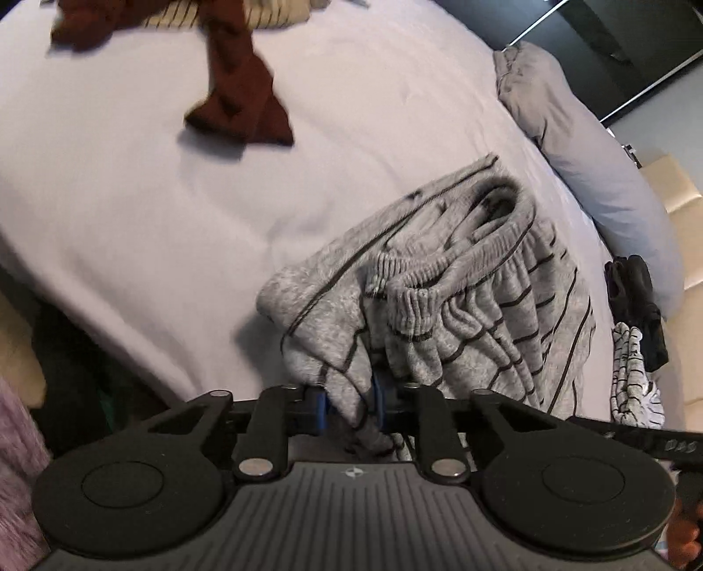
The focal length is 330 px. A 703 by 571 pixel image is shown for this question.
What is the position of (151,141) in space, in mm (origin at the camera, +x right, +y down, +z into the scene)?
(-126, -95, 161)

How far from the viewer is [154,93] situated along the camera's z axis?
6.69 inches

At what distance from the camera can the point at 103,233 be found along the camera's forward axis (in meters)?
0.135

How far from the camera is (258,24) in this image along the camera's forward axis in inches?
9.48

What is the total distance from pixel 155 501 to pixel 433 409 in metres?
0.070

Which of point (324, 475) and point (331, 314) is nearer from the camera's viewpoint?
point (324, 475)

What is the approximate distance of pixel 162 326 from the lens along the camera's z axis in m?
0.140

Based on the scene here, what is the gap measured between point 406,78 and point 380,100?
0.116 m

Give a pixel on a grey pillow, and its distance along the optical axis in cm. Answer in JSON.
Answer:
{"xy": [584, 153], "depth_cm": 61.8}

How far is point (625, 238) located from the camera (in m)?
0.687

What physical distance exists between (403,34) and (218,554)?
0.703 m

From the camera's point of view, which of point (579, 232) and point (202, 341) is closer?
point (202, 341)

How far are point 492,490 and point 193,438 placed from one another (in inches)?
2.56

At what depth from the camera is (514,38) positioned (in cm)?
160.0

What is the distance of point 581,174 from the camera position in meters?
0.631

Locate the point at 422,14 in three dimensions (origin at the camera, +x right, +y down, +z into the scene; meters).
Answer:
(0.205, -0.829, 0.697)

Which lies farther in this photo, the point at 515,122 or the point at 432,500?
the point at 515,122

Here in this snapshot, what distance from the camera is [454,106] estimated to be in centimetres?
42.9

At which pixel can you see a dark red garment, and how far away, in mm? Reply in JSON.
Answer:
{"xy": [237, 92], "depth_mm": 182}

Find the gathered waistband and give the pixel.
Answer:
(439,281)
